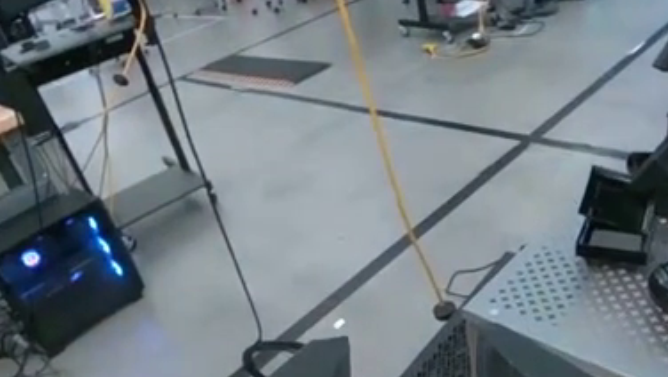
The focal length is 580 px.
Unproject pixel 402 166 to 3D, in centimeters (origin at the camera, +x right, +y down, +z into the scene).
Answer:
(35.3, -10.9, 297.9)

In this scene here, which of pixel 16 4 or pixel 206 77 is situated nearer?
pixel 16 4

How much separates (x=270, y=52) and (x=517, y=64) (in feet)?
7.686

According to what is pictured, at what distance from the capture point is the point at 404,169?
293.7 cm

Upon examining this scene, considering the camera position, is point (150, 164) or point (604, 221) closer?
point (604, 221)

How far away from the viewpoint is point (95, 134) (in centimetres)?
405.8

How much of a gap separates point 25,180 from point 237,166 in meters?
1.229

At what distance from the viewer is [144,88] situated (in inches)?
186.39

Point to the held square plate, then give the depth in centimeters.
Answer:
(612,212), 53.7 centimeters

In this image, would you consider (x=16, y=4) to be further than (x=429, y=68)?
No

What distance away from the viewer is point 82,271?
228.9 centimetres

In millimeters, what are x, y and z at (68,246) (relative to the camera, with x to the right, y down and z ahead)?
(-1028, 226, 2241)

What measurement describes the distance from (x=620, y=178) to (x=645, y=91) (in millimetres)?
2985

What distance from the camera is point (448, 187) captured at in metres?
2.699

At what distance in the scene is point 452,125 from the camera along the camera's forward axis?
10.726 feet

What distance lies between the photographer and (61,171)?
2611mm

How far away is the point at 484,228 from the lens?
2348 mm

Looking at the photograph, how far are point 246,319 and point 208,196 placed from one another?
0.980 meters
